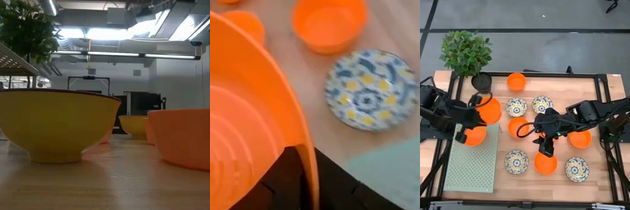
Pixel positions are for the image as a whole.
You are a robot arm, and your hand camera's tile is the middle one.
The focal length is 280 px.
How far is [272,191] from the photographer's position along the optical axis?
0.068 meters

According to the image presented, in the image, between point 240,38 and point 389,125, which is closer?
point 240,38

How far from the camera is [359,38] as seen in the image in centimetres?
50.2

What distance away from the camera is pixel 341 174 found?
82 mm

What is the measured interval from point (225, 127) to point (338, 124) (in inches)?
12.91

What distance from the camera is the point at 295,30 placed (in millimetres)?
478

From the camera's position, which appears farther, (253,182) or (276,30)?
(276,30)

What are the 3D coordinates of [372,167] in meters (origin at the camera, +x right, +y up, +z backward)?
(0.055, -0.062, -0.290)

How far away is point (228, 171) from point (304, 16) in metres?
0.426

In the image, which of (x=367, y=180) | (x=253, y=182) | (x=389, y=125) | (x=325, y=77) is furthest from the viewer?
(x=325, y=77)

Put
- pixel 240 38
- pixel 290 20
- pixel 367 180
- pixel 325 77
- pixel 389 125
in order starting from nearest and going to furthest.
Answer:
pixel 240 38 → pixel 367 180 → pixel 389 125 → pixel 325 77 → pixel 290 20

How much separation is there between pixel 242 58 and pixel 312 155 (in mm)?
53

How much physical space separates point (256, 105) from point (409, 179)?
0.672ft

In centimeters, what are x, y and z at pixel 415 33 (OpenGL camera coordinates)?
(16.1, 11.7, -49.7)

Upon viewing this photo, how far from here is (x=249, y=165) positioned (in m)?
0.129

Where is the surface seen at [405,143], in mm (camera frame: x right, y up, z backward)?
(87, -38, -296)

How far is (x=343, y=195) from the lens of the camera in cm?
7.0

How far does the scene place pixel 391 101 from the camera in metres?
0.440

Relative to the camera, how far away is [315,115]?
46.0 centimetres

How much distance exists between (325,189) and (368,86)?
39.4 cm

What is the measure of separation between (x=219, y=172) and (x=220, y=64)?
0.168ft

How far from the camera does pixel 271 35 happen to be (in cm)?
52.1

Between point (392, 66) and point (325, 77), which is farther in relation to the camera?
point (325, 77)
